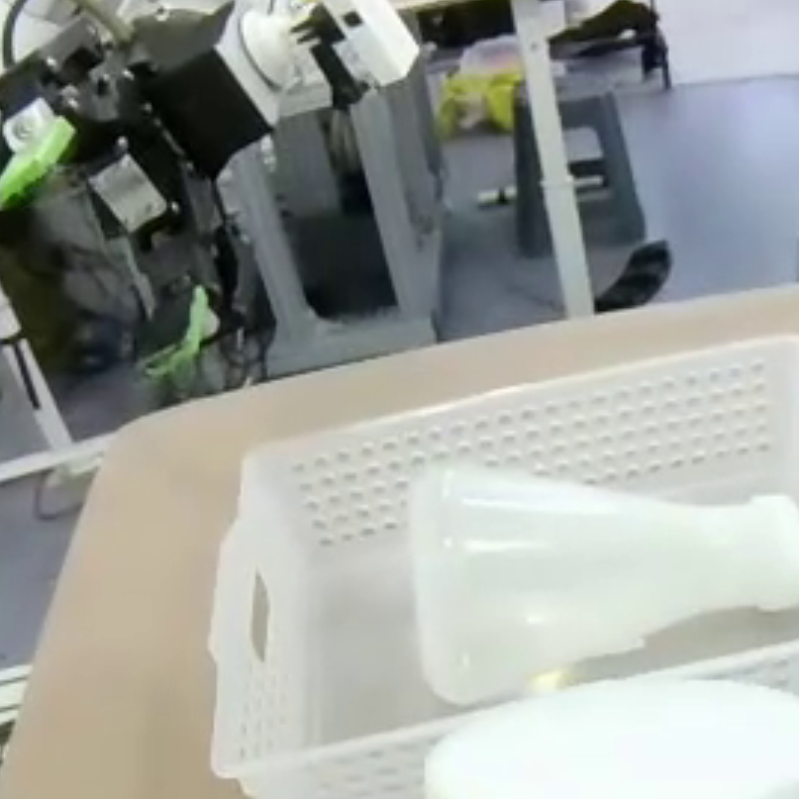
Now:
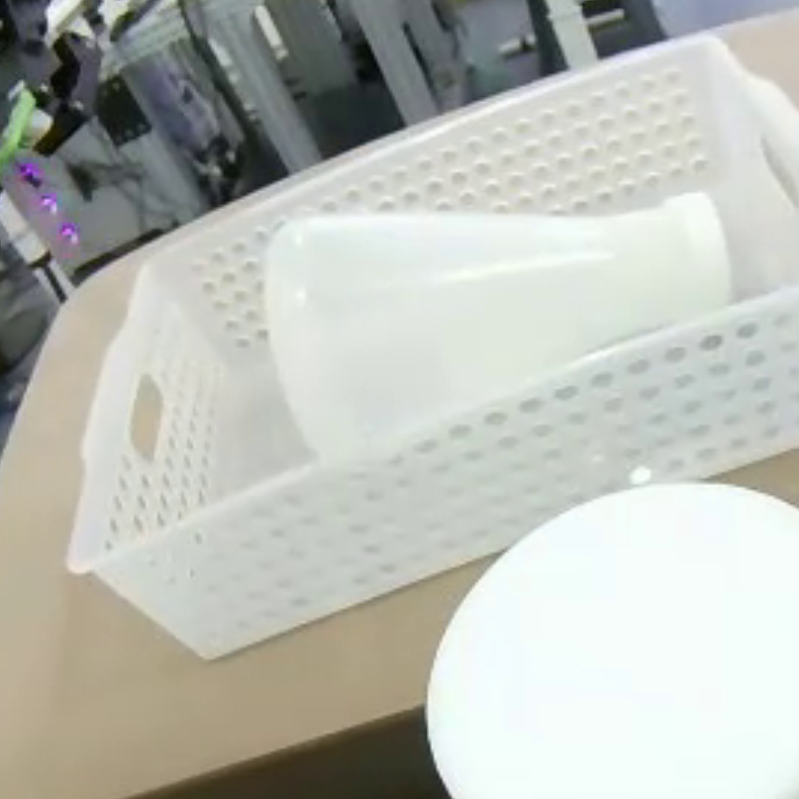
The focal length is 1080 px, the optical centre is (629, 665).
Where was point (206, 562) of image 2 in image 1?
[341, 783]
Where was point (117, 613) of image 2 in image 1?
[200, 791]
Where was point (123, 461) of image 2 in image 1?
[247, 663]
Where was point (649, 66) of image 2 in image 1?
[740, 356]
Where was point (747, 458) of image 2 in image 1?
out of view
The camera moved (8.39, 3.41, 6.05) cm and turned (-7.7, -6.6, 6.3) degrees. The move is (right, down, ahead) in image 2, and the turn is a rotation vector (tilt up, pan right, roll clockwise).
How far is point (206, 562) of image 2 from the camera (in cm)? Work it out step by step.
Match in image 1: (341, 783)
Lens distortion: too large to triangulate
Depth: about 34.6 cm
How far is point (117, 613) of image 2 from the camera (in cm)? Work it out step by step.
Match in image 1: (200, 791)
Lens distortion: too large to triangulate
Depth: about 43.3 cm
